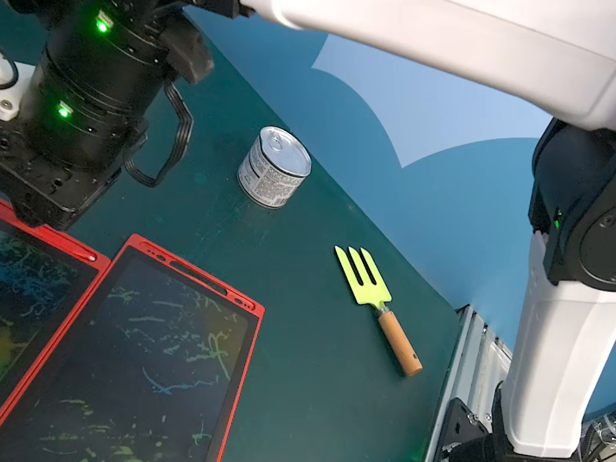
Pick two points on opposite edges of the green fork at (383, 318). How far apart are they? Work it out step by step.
Real size ≈ 17.7 cm
Edge pixels: (348, 248), (412, 375)
Size in pixels = sqrt((412 - 348)^2 + (375 - 248)^2) = 142 px
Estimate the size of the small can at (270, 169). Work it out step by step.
Real size ≈ 8.8 cm
Edge pixels: (249, 195), (296, 138)
Size in pixels = sqrt((296 - 249)^2 + (195 - 138)^2) = 74 px
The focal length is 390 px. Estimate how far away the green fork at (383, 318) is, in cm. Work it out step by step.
Depth = focal length * real size / size in pixels = 390 * 17.7 / 142 = 48.6 cm
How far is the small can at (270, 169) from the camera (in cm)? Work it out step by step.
Depth = focal length * real size / size in pixels = 390 * 8.8 / 74 = 46.4 cm
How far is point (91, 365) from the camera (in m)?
0.286
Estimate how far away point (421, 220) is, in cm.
64.0
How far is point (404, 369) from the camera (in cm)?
48.0
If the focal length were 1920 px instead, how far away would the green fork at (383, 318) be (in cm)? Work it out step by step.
Depth = focal length * real size / size in pixels = 1920 * 17.7 / 142 = 239.3 cm
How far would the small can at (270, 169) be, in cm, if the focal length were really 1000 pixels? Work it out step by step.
Depth = focal length * real size / size in pixels = 1000 * 8.8 / 74 = 118.9 cm
